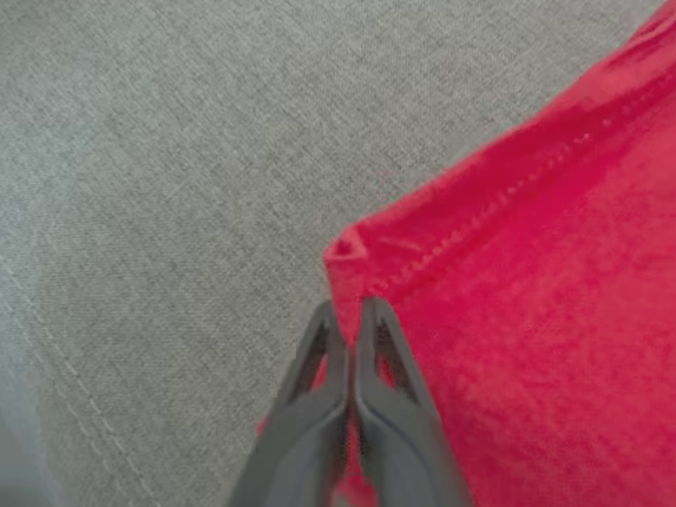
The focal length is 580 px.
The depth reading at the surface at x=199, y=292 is 0.153 m.
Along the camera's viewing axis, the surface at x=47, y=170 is 0.182 m out.
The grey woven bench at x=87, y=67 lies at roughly 0.193 m from the camera.
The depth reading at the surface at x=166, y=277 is 0.158 m.
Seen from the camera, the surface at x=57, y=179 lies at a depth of 0.180 m.
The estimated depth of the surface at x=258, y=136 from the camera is 0.169 m.
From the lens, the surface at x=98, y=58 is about 0.193 m away.
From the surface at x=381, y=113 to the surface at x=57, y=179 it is 0.099 m.
